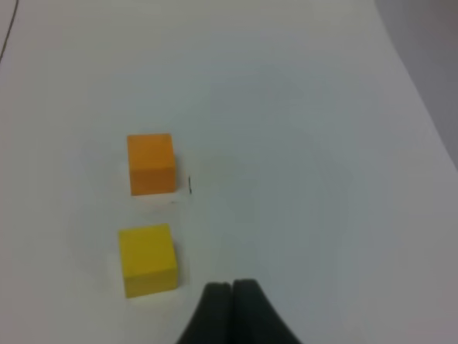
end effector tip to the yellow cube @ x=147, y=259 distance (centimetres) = 24.8
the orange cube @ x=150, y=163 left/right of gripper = left
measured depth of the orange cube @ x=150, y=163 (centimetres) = 41.6
